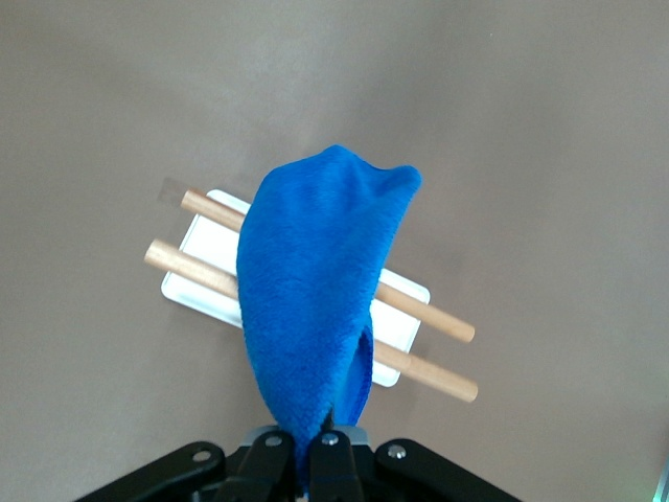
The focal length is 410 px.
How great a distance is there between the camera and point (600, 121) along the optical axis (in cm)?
49.0

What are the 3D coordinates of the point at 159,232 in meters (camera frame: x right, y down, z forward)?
(-0.160, -0.021, 0.363)

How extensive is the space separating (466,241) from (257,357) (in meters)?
0.351

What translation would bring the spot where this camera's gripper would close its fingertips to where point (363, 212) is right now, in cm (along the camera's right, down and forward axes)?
(2.1, -8.0, 0.4)

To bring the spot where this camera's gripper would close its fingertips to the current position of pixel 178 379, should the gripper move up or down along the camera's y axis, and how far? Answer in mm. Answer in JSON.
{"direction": "down", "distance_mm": 48}

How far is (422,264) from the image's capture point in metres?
0.423

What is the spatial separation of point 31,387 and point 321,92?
1.210ft

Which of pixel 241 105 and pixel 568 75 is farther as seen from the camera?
pixel 568 75

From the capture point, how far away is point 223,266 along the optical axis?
368 mm

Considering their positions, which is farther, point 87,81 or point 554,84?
point 554,84

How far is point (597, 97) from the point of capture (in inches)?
19.29

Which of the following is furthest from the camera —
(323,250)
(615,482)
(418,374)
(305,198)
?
(615,482)

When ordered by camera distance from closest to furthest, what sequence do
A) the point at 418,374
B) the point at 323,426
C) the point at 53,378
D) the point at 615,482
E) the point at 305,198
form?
the point at 323,426 → the point at 305,198 → the point at 418,374 → the point at 53,378 → the point at 615,482

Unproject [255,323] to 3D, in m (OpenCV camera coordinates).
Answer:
(-0.028, 0.023, 0.136)

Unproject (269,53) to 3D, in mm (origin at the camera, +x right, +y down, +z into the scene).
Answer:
(-67, -198, 395)

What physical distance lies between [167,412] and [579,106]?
559 millimetres

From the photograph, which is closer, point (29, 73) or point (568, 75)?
point (29, 73)

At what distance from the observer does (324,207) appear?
0.560ft

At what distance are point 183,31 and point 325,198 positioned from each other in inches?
12.07

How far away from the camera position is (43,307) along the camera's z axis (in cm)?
33.8

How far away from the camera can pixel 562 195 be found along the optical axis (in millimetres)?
471

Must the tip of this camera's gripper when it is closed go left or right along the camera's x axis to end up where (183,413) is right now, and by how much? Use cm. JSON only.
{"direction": "left", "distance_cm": 12.8}

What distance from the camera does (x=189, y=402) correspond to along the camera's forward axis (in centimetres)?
36.2

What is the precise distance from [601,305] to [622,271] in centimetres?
5.2

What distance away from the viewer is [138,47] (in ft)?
1.202

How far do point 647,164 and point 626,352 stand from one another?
9.29 inches

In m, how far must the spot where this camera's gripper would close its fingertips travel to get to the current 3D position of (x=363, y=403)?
0.023
